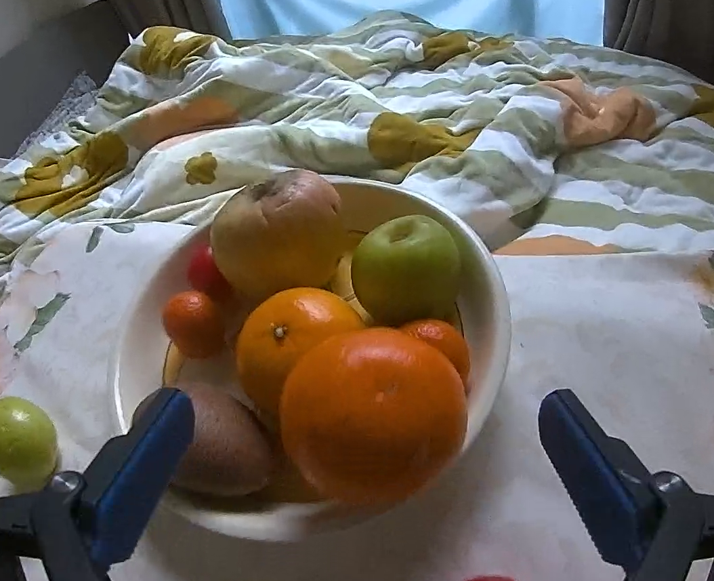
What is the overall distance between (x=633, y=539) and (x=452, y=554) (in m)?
0.104

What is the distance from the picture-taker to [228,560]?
151mm

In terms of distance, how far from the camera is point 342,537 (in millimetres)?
153

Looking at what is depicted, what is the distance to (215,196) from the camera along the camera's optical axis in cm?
65.0

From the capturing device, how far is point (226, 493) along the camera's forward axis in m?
0.139

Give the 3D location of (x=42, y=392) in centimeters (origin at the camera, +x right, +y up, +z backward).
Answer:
(-22.6, -7.5, -22.9)

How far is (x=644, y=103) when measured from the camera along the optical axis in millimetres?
560

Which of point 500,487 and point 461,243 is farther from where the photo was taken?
point 461,243

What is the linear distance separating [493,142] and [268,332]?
464 mm

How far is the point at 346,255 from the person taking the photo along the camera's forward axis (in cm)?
24.0

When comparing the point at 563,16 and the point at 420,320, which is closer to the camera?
the point at 420,320

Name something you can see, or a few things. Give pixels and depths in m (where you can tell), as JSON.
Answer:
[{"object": "kiwi", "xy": [219, 448], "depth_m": 0.140}, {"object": "loose green apple", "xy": [17, 441]}, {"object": "big orange", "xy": [372, 413], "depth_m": 0.111}, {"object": "white bowl", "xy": [492, 300], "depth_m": 0.174}, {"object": "large brownish apple", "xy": [278, 232], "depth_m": 0.184}]

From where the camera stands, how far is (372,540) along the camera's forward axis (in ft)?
0.492

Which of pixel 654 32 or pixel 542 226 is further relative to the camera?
pixel 654 32

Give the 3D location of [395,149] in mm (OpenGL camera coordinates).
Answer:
(57, 208, -588)

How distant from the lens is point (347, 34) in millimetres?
977

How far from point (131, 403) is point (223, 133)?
0.623m
